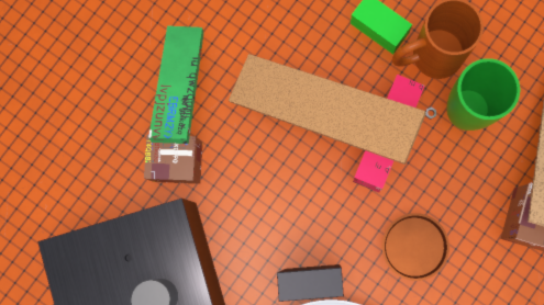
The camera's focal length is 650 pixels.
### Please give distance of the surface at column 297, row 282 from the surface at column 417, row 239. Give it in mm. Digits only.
191

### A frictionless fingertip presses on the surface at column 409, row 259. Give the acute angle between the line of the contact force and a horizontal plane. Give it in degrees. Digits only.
90

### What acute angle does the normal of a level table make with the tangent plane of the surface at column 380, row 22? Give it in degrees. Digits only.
90

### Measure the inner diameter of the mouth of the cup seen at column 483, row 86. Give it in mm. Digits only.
62

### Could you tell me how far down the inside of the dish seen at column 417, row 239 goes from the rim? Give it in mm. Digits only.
10

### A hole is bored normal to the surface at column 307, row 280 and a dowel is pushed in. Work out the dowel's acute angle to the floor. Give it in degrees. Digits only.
90

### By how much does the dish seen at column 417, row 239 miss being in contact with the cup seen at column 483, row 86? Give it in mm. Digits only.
116

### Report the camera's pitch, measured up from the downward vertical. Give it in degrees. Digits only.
10

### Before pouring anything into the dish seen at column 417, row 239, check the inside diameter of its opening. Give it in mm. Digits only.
77

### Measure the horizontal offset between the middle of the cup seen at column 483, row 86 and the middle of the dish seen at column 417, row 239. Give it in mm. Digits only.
188

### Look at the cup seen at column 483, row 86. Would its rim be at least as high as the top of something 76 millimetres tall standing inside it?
yes

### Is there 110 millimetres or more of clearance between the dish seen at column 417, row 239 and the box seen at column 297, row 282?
no

